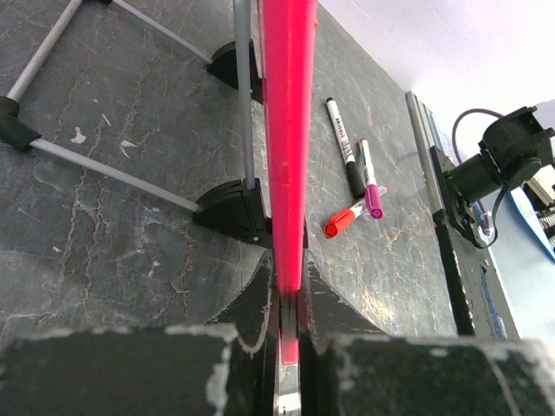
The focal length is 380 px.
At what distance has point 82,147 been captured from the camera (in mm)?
192

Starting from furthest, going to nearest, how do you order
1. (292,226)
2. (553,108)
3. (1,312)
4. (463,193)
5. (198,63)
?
1. (463,193)
2. (553,108)
3. (198,63)
4. (1,312)
5. (292,226)

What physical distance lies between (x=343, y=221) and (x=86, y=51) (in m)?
0.210

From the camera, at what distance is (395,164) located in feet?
1.600

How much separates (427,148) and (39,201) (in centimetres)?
61.4

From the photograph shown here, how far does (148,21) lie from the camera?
284 mm

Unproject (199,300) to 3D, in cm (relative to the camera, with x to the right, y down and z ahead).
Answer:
(-3.9, 4.6, 18.9)

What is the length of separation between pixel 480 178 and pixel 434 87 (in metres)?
0.334

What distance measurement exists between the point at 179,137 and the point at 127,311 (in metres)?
0.119

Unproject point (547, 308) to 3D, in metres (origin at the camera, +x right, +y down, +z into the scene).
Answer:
(0.465, 0.172, 0.617)

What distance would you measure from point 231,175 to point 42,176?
0.113m

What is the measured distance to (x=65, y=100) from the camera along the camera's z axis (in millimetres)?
200

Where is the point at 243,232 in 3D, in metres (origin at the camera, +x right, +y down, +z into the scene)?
(-0.020, 0.014, 0.219)

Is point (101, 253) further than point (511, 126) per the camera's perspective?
No

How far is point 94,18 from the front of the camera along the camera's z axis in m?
0.249

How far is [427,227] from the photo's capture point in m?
0.444

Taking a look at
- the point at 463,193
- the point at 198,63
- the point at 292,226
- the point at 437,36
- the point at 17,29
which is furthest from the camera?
the point at 437,36

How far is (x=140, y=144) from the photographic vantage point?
217 mm

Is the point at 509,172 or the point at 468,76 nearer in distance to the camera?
the point at 509,172

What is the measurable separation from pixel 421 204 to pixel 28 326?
43.5cm

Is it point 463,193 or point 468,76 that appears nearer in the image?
point 463,193

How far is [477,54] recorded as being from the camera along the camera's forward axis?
0.733m

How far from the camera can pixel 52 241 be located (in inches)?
6.26
